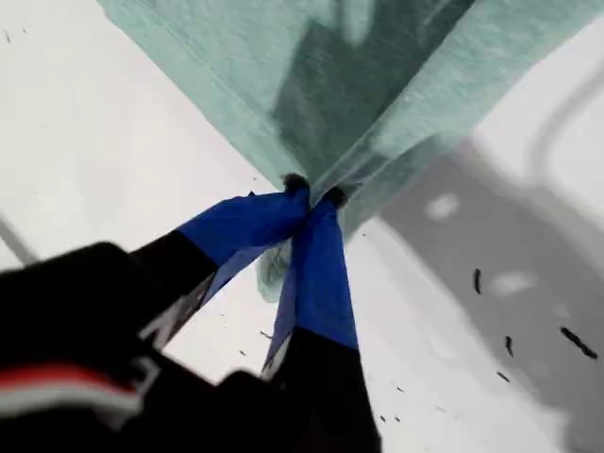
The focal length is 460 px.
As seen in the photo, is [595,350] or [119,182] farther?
[119,182]

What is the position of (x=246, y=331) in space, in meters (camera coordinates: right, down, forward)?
(-0.031, 0.062, 0.274)

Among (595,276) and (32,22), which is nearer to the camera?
(595,276)

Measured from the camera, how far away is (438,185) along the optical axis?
0.169 metres

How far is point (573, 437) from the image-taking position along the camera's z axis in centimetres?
18.6

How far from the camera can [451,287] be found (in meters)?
0.186

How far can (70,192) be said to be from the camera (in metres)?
0.308

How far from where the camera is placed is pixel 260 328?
266 mm

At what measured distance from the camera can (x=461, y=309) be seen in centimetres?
18.8

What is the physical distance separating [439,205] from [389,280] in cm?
4.4

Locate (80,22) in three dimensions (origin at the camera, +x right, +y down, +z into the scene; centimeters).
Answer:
(-10.7, -10.1, 23.0)

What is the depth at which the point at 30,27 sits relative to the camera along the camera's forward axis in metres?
0.252

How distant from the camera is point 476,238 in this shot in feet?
0.561

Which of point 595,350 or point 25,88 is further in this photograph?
point 25,88

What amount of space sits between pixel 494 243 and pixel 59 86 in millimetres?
241

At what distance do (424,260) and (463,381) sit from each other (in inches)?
2.38

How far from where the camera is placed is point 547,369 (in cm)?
17.9

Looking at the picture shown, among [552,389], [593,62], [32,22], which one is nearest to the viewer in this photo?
[593,62]

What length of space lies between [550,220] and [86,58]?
0.227 metres

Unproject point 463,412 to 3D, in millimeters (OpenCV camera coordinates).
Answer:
(75, 84, 211)

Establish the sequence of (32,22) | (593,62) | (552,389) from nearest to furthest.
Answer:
1. (593,62)
2. (552,389)
3. (32,22)

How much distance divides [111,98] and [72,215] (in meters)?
0.114

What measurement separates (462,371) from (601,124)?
0.115 m
